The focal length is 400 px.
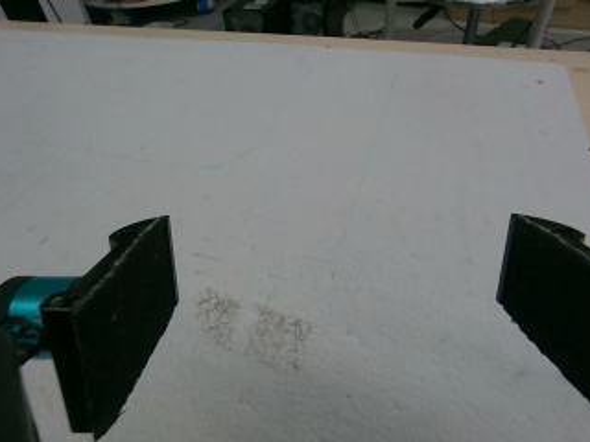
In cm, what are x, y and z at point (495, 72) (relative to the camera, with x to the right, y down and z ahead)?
(15.3, -11.4, 30.5)

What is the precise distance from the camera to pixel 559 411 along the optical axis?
0.415 ft

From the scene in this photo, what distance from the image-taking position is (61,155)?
0.261 m

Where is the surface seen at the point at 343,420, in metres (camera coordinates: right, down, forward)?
(0.016, 0.065, 0.129)

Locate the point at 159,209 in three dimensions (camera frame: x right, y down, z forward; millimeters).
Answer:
(-72, -6, 214)

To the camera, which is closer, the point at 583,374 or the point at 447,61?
the point at 583,374

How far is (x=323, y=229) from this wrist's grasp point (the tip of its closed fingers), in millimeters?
81

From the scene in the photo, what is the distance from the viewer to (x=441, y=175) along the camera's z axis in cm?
21.7

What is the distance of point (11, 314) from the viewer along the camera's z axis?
0.071 m

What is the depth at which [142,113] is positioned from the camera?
0.970 ft

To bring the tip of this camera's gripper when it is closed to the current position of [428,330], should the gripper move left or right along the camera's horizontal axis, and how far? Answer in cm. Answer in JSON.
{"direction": "right", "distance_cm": 4.2}

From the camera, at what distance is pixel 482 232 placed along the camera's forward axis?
7.29 inches

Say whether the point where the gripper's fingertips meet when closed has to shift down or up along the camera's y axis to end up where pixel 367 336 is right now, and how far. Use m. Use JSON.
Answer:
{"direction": "down", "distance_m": 0.037}

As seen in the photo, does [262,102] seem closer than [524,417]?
No

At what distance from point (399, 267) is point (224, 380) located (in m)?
0.085

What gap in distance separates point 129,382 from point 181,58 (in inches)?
14.05

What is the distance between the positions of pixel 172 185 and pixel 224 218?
0.046 m

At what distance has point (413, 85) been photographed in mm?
298

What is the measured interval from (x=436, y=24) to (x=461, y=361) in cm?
245.5

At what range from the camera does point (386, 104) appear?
281 mm

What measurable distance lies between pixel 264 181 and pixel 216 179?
28mm

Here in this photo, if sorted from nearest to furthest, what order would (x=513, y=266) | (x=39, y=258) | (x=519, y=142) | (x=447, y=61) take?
(x=513, y=266), (x=39, y=258), (x=519, y=142), (x=447, y=61)

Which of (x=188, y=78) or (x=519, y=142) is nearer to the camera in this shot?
(x=519, y=142)

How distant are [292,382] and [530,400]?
0.256 feet

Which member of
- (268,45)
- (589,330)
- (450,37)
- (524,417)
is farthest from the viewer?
(450,37)

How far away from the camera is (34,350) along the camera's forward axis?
2.59 inches

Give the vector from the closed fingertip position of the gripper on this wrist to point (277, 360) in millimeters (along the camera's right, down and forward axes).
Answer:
(-15, 44, 34)
